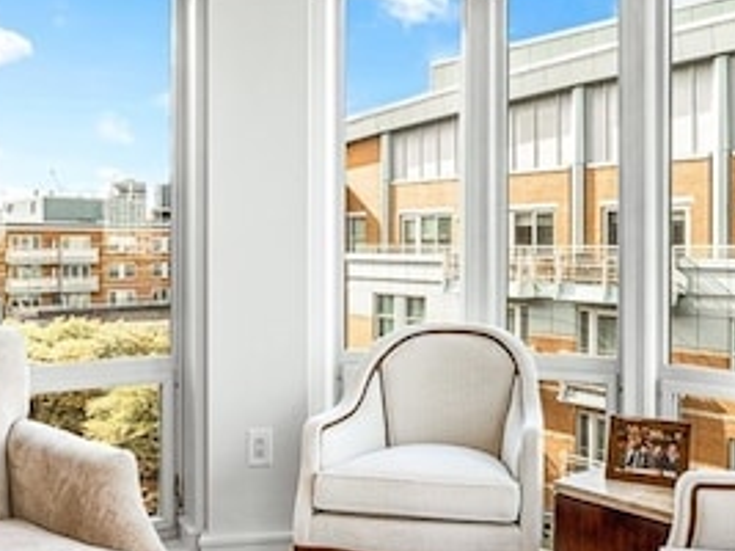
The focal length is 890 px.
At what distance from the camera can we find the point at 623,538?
7.02 feet

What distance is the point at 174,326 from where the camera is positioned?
11.4 feet

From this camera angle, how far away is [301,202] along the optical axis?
3319mm

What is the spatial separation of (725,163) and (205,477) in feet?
7.04

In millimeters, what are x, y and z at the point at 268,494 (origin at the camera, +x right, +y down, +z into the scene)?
(-343, 797, 3331)

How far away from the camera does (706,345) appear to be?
2.92 m

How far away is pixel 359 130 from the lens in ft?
11.8

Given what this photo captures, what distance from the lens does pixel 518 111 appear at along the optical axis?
341 centimetres

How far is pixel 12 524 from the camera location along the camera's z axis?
2.33m

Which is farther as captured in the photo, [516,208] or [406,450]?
[516,208]

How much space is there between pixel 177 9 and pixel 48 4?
446 mm

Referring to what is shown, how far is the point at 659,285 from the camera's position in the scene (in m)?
3.06

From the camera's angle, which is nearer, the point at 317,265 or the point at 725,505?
the point at 725,505

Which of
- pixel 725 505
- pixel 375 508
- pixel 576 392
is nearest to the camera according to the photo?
pixel 725 505

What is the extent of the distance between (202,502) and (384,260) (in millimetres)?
1132

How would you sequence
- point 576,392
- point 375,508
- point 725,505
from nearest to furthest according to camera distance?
1. point 725,505
2. point 375,508
3. point 576,392

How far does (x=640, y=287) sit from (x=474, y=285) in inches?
26.2

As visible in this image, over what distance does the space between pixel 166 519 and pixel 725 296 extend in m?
2.21

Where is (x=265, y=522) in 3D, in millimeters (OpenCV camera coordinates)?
(-352, 896, 3327)

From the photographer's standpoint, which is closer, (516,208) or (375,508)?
(375,508)

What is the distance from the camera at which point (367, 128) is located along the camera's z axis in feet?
11.8

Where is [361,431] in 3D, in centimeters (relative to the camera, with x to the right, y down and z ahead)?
(0, 50, 292)

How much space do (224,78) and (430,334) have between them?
3.86 feet
